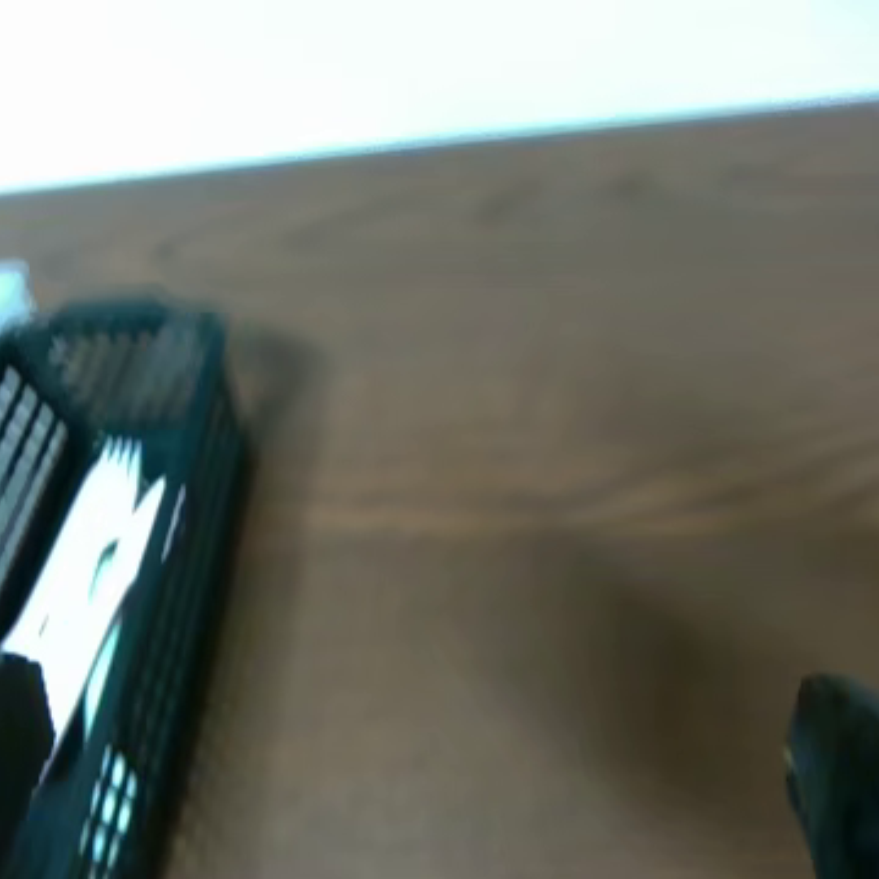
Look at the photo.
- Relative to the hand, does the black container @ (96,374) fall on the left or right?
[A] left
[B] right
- A
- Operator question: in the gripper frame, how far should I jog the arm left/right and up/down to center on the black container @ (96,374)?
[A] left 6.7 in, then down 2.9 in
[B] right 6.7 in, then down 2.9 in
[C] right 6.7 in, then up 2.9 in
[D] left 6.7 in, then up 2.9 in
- A
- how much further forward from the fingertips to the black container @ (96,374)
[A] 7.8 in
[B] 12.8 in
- B
